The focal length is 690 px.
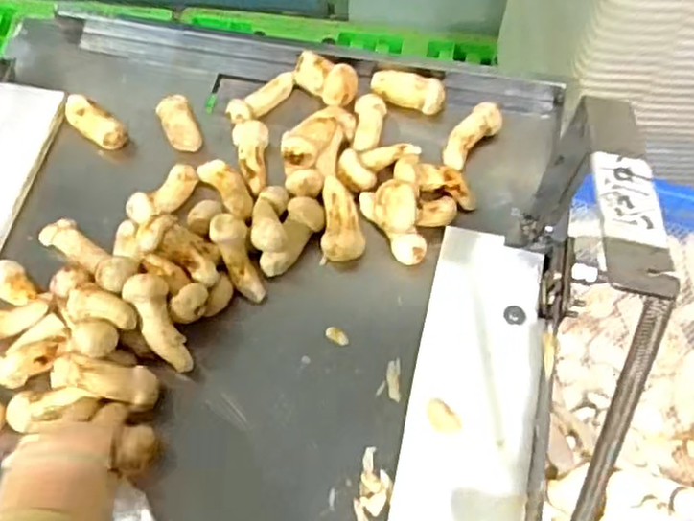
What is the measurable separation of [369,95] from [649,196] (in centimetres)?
37.0

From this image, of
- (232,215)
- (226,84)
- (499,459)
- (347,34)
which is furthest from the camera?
(347,34)

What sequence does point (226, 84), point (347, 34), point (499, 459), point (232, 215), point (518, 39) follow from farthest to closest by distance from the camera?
1. point (347, 34)
2. point (518, 39)
3. point (226, 84)
4. point (232, 215)
5. point (499, 459)

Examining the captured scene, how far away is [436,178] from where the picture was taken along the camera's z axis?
62.4cm

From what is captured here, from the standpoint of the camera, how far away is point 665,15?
2.696 ft

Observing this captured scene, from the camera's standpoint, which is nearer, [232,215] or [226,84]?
[232,215]

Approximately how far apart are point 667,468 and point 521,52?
2.786ft

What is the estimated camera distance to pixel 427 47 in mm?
1648

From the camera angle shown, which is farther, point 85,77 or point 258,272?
point 85,77

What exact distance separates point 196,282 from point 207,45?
281 mm

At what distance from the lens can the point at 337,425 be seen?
562mm

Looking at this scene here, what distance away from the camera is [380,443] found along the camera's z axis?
55.0 cm

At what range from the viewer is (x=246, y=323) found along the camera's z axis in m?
0.599

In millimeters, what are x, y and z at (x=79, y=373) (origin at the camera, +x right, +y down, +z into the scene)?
(-208, 87, 534)

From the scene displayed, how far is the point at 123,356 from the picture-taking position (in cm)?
56.1

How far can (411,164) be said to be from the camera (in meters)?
0.618

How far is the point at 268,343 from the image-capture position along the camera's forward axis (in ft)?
1.941

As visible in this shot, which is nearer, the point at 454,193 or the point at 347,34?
the point at 454,193

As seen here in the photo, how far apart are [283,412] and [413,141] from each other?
11.30 inches

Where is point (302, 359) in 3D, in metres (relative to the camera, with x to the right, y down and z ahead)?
(-0.038, 0.084, 0.585)

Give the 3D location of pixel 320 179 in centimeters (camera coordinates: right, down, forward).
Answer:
(-2.4, -7.4, 63.2)

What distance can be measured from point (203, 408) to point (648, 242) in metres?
0.386

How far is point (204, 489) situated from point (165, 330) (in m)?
0.130
